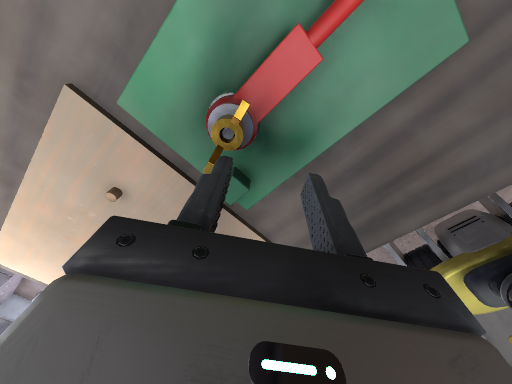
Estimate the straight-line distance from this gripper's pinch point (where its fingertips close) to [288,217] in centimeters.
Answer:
14.1

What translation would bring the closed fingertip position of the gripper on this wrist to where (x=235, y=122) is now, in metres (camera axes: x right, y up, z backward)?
(-0.022, 0.032, 0.023)

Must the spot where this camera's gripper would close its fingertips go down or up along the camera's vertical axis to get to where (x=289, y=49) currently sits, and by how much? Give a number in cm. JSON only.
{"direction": "up", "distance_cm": 7.9}

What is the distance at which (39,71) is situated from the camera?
0.197 metres

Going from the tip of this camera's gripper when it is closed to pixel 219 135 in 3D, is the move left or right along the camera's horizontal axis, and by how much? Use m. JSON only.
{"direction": "left", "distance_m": 0.034}

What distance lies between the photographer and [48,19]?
175 mm

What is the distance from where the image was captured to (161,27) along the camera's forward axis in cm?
15.8

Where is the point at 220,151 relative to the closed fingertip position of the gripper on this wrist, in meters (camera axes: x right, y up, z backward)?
(-0.033, 0.017, 0.010)

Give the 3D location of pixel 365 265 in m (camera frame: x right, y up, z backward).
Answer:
(0.035, -0.024, -0.067)

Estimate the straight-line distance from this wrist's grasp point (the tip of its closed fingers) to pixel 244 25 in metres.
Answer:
0.115

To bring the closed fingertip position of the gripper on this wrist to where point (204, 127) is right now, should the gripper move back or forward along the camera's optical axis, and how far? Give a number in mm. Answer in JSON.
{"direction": "forward", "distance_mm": 47}

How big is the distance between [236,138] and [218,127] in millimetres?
14

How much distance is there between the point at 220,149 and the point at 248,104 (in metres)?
0.039

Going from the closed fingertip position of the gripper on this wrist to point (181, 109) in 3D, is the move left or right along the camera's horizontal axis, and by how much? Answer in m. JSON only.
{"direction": "left", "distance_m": 0.078}

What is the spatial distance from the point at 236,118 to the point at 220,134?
0.027 meters

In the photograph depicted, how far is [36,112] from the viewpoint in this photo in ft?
0.716

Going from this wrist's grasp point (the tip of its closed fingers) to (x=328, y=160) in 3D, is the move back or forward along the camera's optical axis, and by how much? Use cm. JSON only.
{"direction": "forward", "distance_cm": 8.1}

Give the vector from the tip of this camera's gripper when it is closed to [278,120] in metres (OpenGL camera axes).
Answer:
(0.012, 0.055, -0.040)

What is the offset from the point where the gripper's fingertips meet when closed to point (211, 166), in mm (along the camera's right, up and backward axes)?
(-39, 6, 14)

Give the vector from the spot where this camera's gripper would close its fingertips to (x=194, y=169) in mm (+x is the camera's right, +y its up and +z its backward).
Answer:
(-82, 16, -95)
